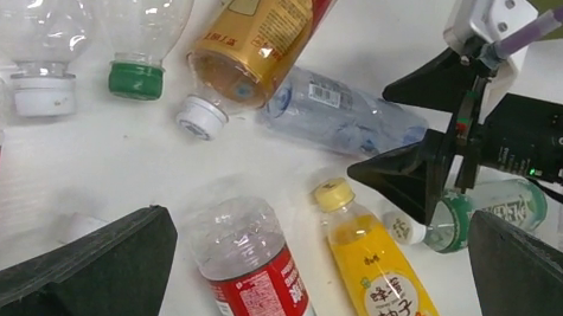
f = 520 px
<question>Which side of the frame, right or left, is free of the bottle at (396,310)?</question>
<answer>Left</answer>
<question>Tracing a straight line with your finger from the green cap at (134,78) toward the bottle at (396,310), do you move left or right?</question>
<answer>Right</answer>
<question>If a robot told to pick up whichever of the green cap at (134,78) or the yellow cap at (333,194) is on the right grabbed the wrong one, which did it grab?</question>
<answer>The green cap</answer>
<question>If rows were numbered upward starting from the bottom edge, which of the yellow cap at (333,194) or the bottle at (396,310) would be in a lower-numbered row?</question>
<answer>The bottle</answer>
